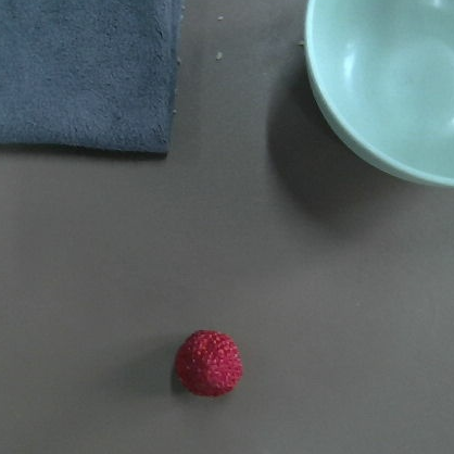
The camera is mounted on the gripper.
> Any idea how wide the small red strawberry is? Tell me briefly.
Approximately 32 mm.
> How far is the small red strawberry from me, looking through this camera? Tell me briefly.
I'd estimate 229 mm.
